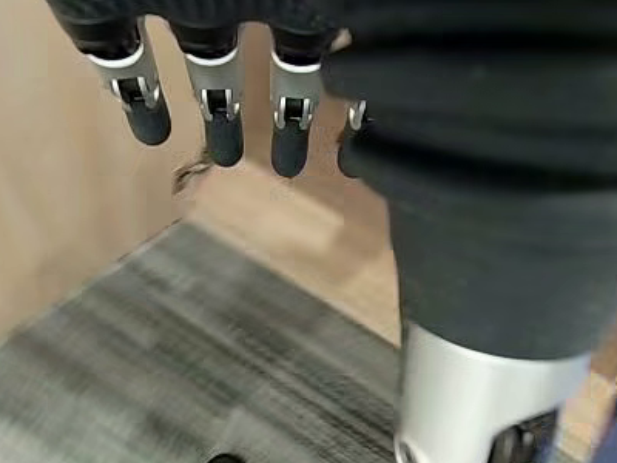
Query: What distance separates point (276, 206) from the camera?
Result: 0.713 meters
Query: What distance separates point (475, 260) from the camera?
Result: 0.069 meters
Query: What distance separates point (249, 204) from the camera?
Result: 0.701 meters
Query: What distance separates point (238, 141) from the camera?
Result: 0.191 meters
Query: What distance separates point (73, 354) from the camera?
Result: 0.591 meters
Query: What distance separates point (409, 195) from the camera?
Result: 0.069 meters
